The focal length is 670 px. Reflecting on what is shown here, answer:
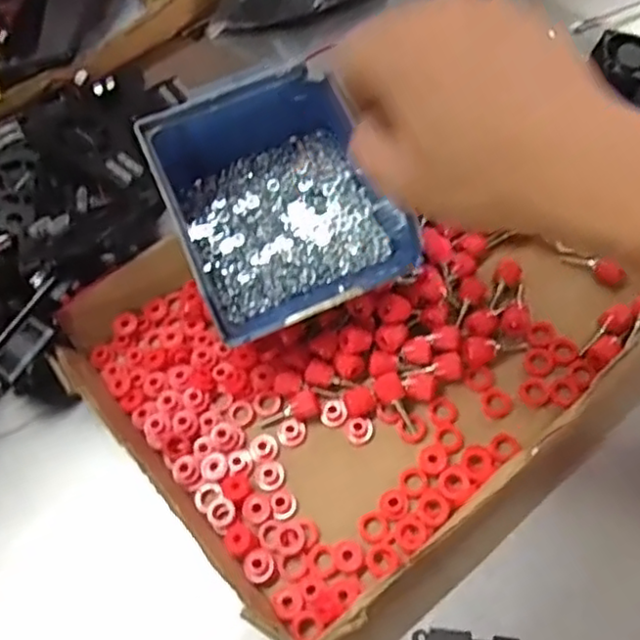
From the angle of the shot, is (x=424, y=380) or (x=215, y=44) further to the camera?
(x=215, y=44)

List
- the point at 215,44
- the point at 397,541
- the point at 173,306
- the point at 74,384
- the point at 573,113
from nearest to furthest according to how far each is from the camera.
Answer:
the point at 573,113, the point at 397,541, the point at 74,384, the point at 173,306, the point at 215,44

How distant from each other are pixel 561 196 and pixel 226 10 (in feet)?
1.328

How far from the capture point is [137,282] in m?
0.420

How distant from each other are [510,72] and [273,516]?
24.0 centimetres

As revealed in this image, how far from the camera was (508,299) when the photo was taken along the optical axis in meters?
0.401

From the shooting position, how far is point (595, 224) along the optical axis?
0.240m

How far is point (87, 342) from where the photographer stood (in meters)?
0.407

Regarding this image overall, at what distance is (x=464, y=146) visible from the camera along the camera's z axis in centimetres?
25.7

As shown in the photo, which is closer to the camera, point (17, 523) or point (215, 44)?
point (17, 523)

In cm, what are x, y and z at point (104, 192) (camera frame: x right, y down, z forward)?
(-15.1, -8.9, 46.6)

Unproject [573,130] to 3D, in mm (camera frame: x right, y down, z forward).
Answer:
(93, -70, 245)

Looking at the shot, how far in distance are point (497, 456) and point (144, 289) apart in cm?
23.5

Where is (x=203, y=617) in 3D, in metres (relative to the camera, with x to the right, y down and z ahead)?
(-0.061, 0.154, 0.345)

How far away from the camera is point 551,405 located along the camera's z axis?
0.363 meters

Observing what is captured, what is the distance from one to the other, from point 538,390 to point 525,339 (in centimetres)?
3.3

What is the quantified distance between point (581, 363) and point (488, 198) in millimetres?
160

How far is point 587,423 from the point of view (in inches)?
13.21

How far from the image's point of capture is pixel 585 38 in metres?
0.491

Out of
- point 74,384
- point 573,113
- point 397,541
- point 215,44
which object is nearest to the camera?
point 573,113

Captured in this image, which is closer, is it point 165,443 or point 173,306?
point 165,443

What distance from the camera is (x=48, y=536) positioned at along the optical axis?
14.56 inches

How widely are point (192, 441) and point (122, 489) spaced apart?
49 millimetres
